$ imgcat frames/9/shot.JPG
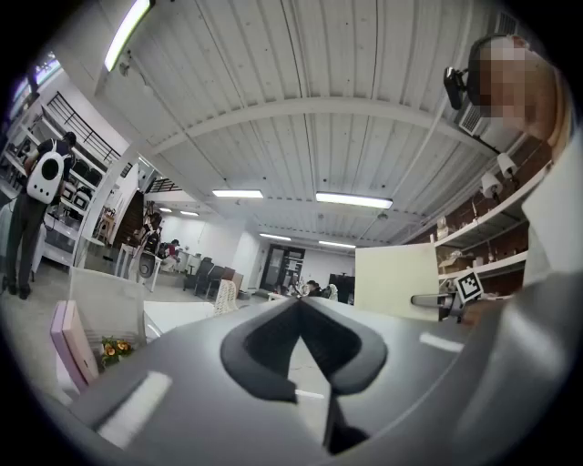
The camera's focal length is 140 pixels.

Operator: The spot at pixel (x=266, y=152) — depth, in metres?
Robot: Somewhere near 1.95 m.
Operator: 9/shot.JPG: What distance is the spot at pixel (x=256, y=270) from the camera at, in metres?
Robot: 5.18 m from the camera.
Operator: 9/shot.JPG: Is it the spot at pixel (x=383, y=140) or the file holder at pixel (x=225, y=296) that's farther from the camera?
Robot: Looks like the spot at pixel (x=383, y=140).
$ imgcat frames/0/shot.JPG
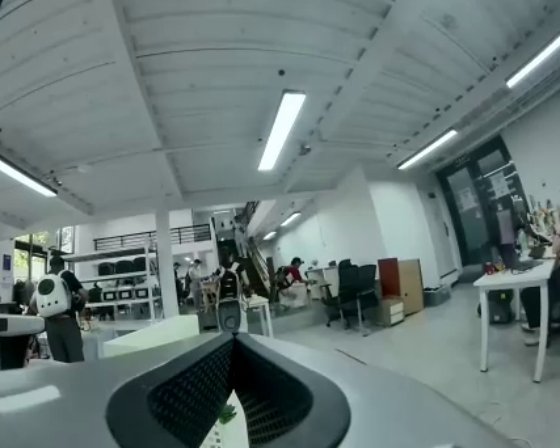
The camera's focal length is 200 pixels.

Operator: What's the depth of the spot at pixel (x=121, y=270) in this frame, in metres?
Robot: I'd estimate 2.44 m.
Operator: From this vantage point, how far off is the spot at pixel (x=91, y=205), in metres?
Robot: Around 2.71 m.
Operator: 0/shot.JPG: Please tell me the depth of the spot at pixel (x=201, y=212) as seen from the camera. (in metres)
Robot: Approximately 6.00 m.
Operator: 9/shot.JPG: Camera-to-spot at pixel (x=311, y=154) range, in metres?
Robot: The depth is 1.83 m.
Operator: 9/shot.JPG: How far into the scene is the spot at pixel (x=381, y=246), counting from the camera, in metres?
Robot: Depth: 4.25 m.
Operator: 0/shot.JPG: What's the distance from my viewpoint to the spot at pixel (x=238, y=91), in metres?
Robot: Estimated at 1.72 m.
